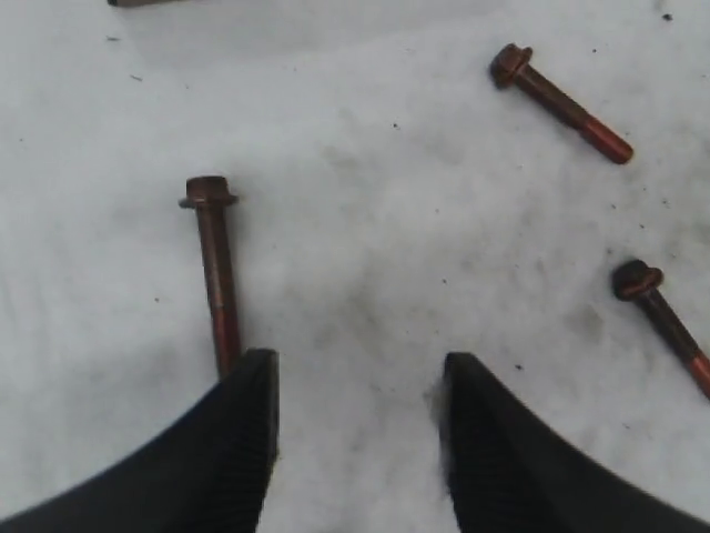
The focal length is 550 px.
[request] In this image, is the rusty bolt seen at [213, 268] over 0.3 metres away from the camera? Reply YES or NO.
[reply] NO
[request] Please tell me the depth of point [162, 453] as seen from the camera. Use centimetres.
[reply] Somewhere near 7.6 centimetres.
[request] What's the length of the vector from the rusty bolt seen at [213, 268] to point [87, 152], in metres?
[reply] I'd say 0.061 metres.
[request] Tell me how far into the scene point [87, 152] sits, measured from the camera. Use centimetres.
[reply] I'd say 19.4 centimetres.
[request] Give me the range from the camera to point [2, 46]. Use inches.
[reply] Its depth is about 7.6 inches.
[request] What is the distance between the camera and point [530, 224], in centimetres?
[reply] 22.7 centimetres.
